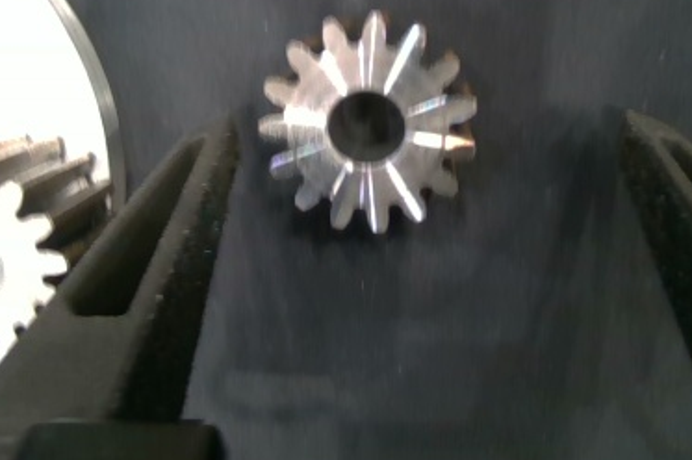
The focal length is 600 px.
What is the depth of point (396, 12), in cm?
13.3
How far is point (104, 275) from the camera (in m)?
0.09
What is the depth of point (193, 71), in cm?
14.0
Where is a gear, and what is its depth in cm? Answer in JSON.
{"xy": [340, 95], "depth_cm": 11.0}
